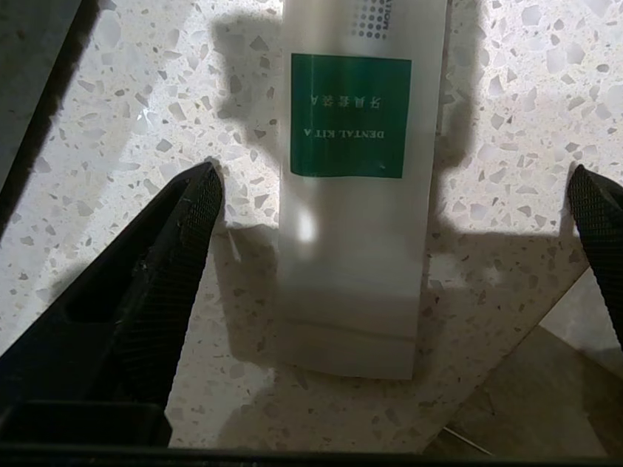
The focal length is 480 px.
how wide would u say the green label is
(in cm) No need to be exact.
approximately 3 cm

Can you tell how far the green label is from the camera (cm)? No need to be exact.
approximately 11 cm

